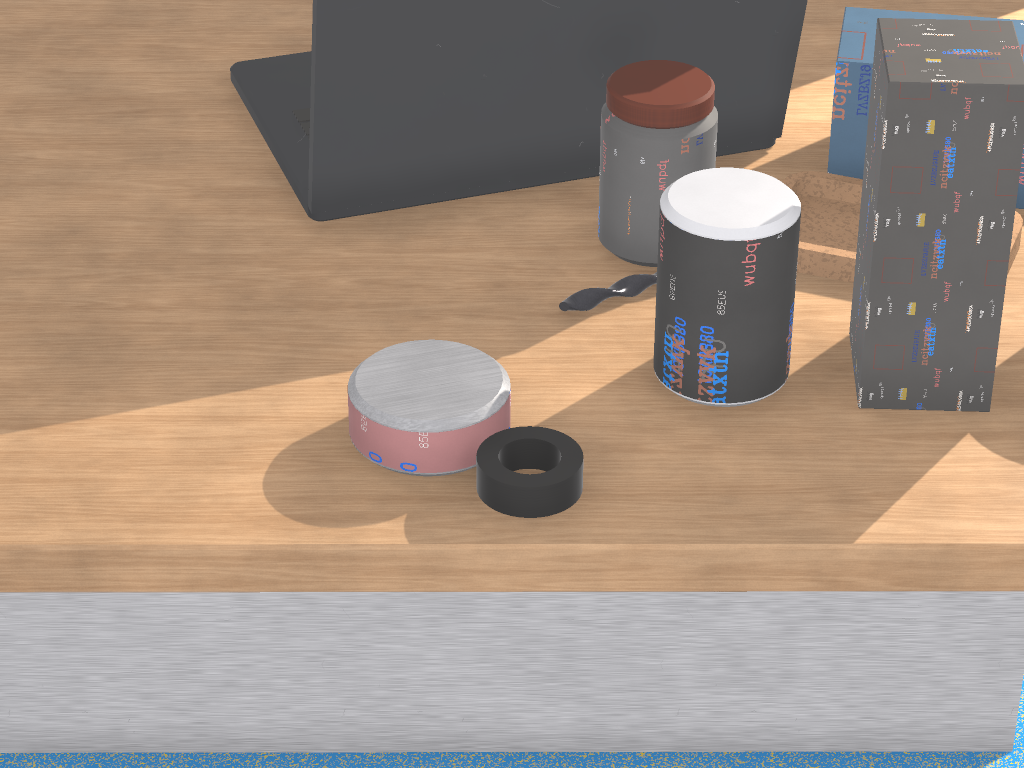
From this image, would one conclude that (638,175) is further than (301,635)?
No

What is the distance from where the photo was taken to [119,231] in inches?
60.23

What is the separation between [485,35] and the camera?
147.8 cm

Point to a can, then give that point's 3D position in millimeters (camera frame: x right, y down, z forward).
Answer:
(427, 406), at (-43, 12, 1309)

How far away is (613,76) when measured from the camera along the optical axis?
1.47 meters

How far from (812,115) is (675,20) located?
0.582ft

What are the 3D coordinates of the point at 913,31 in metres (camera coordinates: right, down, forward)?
(0.206, -0.181, 1.314)

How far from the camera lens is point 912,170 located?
129.2 cm

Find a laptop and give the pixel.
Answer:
(496, 91)

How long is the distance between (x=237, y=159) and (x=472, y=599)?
0.66 m

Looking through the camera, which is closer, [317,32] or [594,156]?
[317,32]

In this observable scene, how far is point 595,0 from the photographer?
148.7 centimetres

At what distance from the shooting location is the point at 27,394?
4.530 feet

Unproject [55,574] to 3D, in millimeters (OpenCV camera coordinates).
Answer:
(-228, 95, 1275)

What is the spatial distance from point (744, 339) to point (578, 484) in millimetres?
126

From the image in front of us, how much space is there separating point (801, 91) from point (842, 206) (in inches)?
6.36

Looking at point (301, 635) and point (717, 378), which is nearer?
point (717, 378)

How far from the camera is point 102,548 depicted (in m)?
1.27

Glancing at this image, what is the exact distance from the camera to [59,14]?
1785mm
